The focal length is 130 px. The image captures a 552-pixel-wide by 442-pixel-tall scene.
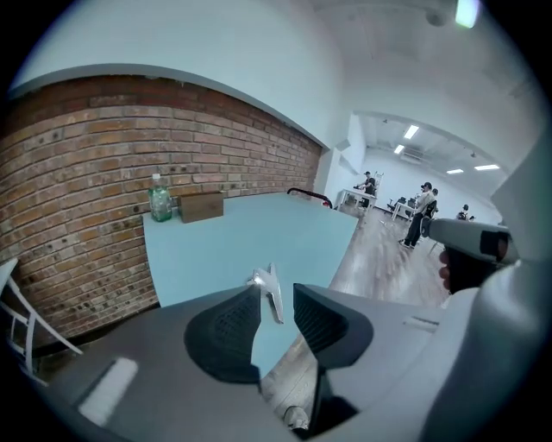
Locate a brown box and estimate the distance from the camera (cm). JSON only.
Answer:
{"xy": [201, 207], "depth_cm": 50.7}

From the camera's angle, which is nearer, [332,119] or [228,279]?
[228,279]

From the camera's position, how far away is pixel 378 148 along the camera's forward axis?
4014 millimetres

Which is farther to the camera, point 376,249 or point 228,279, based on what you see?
point 376,249

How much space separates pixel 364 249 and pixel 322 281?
2.098 m

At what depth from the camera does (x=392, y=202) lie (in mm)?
4233

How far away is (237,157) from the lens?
2.652 feet

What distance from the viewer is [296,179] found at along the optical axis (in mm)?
1490

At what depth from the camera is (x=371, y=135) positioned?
3.510m

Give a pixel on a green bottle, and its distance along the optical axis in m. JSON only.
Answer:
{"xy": [159, 200], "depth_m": 0.411}

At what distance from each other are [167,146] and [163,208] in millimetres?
320

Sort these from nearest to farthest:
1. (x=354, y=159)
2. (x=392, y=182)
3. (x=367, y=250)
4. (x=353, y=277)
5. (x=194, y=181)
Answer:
(x=194, y=181), (x=353, y=277), (x=367, y=250), (x=354, y=159), (x=392, y=182)

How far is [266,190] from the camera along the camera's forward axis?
1155 mm

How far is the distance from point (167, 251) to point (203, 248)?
4.37 inches

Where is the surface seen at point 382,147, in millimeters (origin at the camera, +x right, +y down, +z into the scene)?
(4189, -2859, 3815)

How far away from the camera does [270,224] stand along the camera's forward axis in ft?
1.976

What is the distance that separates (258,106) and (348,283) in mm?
1793

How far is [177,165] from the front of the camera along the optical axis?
54.5 centimetres

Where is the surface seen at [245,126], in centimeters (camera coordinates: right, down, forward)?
(-19.9, -63.1, 75.0)

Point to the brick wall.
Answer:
[78,156]
